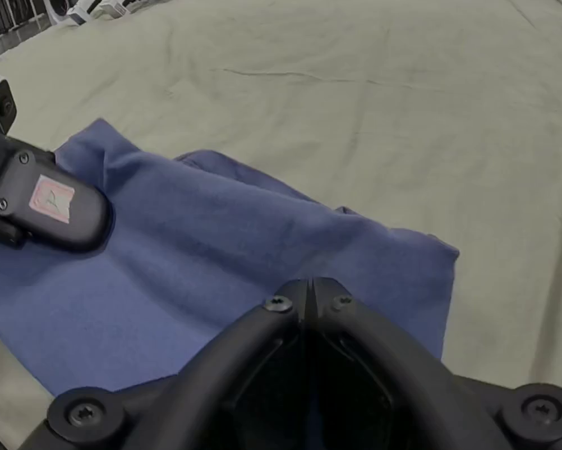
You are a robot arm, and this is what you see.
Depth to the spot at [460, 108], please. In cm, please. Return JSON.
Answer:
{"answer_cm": 22.9}
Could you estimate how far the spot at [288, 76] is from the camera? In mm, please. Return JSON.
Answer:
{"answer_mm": 291}
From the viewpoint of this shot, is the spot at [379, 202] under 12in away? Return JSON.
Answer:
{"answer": true}
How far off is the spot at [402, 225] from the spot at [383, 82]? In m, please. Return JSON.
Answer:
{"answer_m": 0.164}
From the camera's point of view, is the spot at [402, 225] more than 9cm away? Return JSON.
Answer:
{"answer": true}
